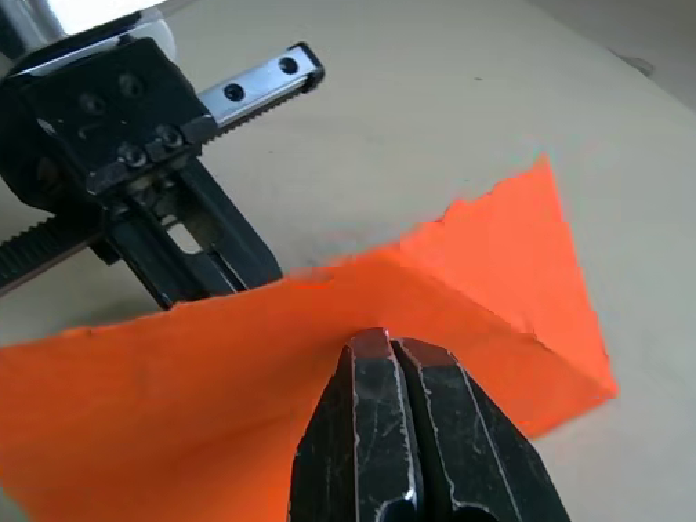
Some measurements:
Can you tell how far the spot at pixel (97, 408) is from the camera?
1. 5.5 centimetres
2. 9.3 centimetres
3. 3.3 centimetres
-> 2.
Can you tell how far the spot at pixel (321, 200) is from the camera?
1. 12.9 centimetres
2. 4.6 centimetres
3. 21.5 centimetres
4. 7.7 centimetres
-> 3.
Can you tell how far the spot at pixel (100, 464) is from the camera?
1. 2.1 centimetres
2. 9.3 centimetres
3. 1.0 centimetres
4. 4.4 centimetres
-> 2.
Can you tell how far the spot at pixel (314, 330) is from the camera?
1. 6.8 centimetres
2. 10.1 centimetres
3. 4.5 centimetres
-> 2.
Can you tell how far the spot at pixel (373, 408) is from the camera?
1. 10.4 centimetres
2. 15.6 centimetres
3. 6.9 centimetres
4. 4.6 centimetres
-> 3.
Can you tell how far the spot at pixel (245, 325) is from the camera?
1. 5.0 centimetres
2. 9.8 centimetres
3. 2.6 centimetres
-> 2.
